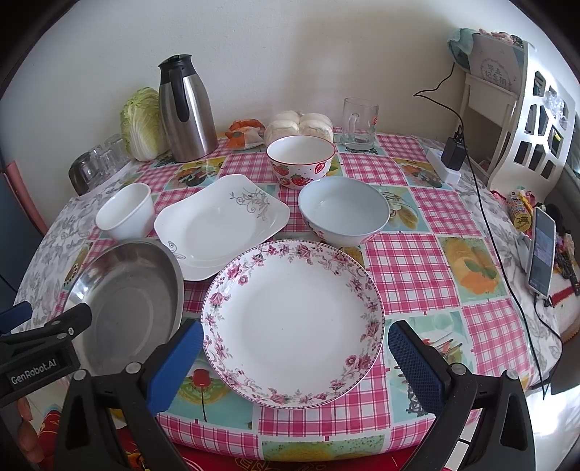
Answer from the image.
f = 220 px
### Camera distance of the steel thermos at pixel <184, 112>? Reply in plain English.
Looking through the camera, the steel thermos at pixel <184, 112> is about 34.6 centimeters away.

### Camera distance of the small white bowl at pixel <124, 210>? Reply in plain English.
Looking through the camera, the small white bowl at pixel <124, 210> is about 32.9 centimeters away.

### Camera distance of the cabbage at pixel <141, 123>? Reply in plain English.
Looking through the camera, the cabbage at pixel <141, 123> is about 39.0 centimeters away.

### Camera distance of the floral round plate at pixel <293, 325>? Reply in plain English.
Looking through the camera, the floral round plate at pixel <293, 325> is about 22.2 centimeters away.

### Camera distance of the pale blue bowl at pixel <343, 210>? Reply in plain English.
Looking through the camera, the pale blue bowl at pixel <343, 210> is about 29.7 centimeters away.

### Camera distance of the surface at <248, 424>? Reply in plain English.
Looking through the camera, the surface at <248, 424> is about 16.0 centimeters away.

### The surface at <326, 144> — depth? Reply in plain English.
The surface at <326, 144> appears at a camera distance of 36.3 centimeters.

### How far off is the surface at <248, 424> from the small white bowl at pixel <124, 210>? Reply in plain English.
The direct distance between the small white bowl at pixel <124, 210> and the surface at <248, 424> works out to 40.7 centimeters.

